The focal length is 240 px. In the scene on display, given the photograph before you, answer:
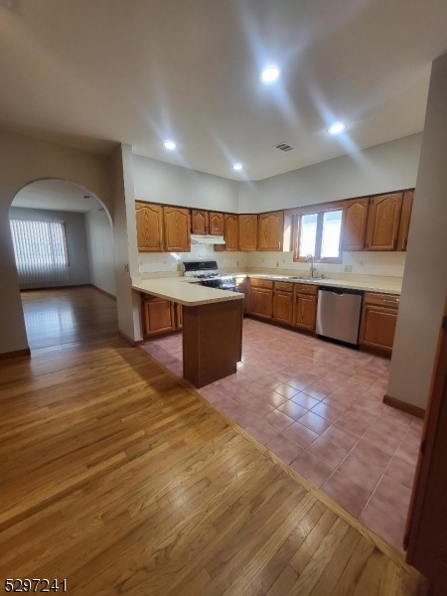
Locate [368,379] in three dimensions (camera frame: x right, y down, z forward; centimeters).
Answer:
(161, 91, 273)

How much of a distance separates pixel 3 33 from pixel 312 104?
8.01 ft

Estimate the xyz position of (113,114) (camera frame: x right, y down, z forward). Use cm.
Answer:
(-114, -191, 255)

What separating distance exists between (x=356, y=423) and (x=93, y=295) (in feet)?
25.0

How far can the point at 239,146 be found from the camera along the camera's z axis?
132 inches

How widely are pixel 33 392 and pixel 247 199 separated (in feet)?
15.9

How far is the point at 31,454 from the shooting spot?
1745 mm

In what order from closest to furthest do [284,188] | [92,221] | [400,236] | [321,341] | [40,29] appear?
[40,29], [400,236], [321,341], [284,188], [92,221]

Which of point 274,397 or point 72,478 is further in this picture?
point 274,397

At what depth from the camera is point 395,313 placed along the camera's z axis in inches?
121

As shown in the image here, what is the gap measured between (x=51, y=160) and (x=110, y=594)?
4.15m

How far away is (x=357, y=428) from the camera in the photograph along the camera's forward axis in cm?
199

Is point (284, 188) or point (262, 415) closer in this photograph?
point (262, 415)

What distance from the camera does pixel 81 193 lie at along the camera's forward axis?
19.3ft

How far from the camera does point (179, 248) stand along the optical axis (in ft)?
14.1

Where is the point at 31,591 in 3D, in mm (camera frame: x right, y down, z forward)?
(-820, 1253, 1044)

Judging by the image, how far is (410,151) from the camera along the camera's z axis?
123 inches

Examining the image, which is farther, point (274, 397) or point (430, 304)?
point (274, 397)

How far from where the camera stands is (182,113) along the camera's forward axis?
253cm

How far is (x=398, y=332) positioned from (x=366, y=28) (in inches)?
88.1

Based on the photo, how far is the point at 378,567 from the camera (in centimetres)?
112

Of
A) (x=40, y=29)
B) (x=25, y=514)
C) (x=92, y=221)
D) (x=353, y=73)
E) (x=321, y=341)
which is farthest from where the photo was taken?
(x=92, y=221)

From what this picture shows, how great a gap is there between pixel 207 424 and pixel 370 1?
298 centimetres
